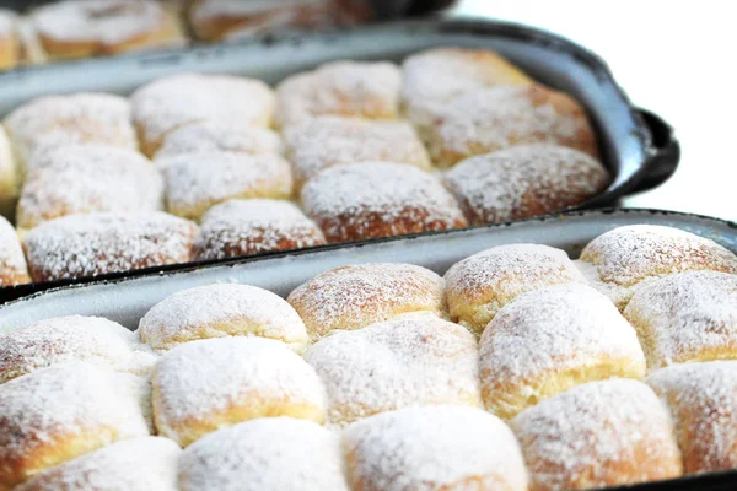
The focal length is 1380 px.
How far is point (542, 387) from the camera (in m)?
0.53
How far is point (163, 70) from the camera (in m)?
0.84
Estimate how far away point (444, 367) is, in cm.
54.3
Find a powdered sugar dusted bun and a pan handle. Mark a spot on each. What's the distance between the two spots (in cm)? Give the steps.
Powdered sugar dusted bun: pixel (397, 367), depth ~ 54.1 cm
Pan handle: pixel (660, 152), depth ~ 70.5 cm
Gap in the image plane ~ 16.7 cm
Depth gap = 70.5 - 54.1 = 16.4 cm
Distance = sqrt(gap in the image plane**2 + depth gap**2) = sqrt(16.7**2 + 16.4**2) = 23.4 cm
